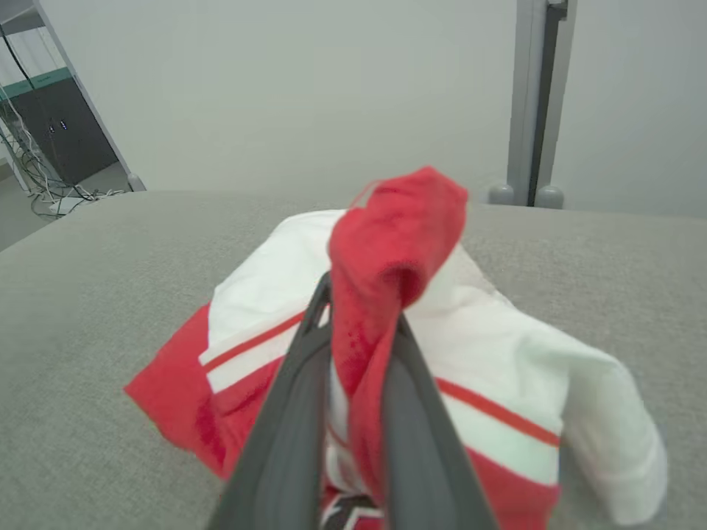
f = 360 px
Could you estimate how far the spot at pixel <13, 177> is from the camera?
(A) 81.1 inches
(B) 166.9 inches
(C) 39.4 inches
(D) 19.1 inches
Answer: A
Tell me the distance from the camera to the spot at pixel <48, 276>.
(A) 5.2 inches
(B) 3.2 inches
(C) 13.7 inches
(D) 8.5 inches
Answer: C
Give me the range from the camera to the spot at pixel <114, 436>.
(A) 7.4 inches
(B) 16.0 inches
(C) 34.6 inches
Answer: A
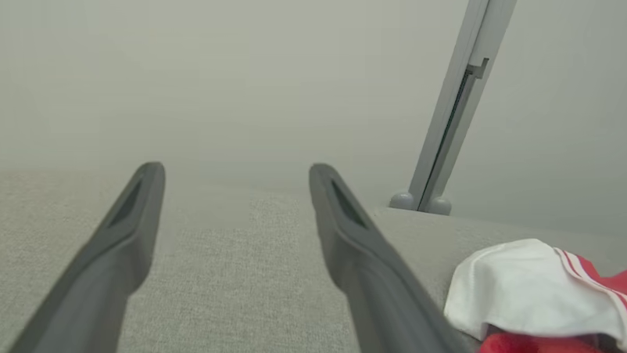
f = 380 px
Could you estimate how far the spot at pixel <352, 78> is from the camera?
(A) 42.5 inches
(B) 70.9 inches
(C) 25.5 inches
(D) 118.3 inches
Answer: C
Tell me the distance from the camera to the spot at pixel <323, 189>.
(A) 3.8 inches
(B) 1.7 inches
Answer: A
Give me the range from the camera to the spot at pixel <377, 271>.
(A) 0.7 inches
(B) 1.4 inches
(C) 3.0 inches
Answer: C
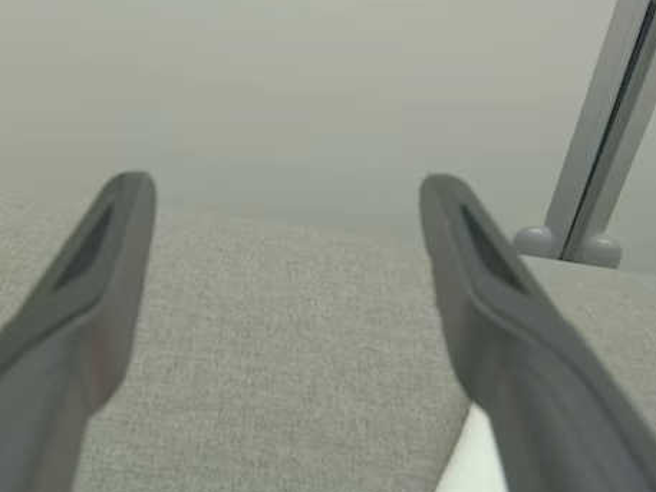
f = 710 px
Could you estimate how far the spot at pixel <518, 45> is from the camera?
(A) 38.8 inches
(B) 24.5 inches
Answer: B
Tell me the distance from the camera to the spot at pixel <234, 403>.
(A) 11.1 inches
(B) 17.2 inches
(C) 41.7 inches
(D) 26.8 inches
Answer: A
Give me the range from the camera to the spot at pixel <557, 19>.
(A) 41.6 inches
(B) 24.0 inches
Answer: B
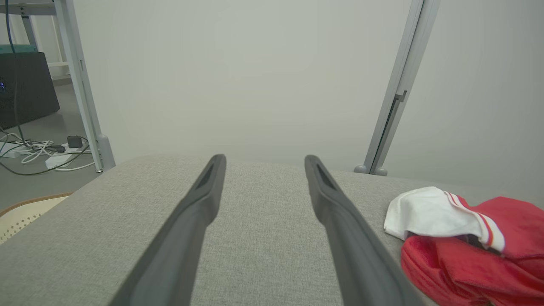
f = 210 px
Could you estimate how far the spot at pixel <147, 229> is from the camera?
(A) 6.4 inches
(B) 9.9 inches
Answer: B
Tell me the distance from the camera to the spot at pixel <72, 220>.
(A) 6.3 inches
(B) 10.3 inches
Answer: B
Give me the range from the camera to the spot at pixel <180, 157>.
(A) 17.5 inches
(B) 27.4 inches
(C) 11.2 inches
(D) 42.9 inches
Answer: A
